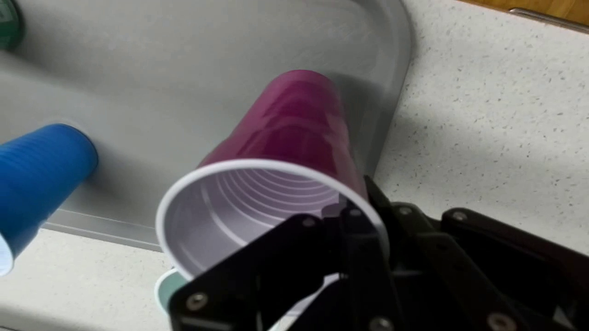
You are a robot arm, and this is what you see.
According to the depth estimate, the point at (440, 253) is 9.2 centimetres from the camera.
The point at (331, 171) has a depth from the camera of 11.5 centimetres.
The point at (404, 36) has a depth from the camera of 22.5 centimetres.
